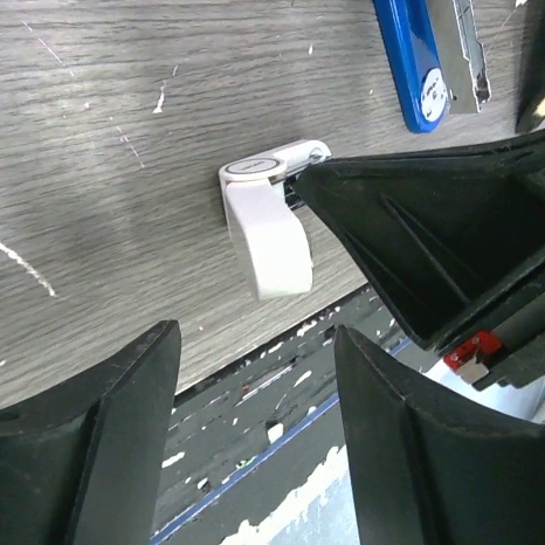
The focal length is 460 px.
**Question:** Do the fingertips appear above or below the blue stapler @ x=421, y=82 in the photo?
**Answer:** below

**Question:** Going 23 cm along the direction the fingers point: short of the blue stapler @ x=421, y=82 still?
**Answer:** no

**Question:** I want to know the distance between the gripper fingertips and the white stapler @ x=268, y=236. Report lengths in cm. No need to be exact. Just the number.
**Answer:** 4

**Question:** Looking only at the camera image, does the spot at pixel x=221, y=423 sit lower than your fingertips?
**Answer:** yes

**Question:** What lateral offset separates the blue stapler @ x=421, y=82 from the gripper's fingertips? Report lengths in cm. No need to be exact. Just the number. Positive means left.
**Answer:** -9

